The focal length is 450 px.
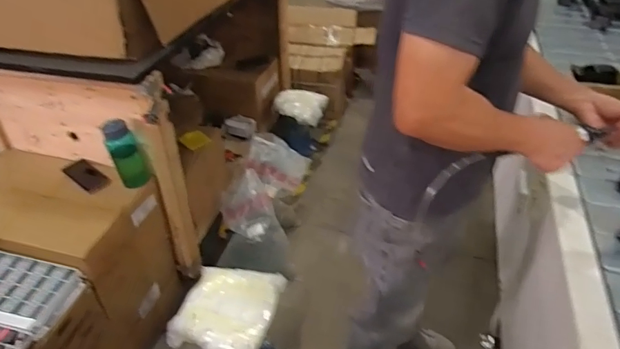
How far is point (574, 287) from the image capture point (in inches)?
32.02

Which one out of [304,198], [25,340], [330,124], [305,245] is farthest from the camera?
[330,124]

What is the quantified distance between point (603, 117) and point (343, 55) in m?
1.998

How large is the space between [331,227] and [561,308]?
1.305 metres

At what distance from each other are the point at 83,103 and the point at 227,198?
76.4 cm

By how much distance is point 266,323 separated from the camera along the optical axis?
50.34 inches

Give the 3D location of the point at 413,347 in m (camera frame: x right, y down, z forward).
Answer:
(0.338, 0.568, 1.466)

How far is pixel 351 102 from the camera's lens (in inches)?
114.23

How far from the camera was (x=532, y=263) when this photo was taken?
1098 millimetres

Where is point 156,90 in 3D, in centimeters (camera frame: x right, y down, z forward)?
(-43.9, -24.0, 128.1)

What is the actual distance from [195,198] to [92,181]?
0.410 metres

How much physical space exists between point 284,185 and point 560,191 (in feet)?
3.986

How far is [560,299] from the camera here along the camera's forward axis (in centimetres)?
84.5

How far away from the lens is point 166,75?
217.3 cm

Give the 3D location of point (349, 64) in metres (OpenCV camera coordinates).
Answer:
(0.244, -0.690, 2.807)

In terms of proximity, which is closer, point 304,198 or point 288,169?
point 288,169

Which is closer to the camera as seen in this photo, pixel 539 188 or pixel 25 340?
pixel 25 340

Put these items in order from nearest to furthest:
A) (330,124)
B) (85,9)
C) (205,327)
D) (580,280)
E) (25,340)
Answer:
(580,280) < (25,340) < (205,327) < (85,9) < (330,124)

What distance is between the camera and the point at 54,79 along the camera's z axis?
135.3 cm

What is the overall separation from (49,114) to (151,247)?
20.62 inches

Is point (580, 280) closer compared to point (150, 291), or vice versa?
point (580, 280)

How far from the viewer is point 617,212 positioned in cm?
97.8

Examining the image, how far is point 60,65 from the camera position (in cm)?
141.5
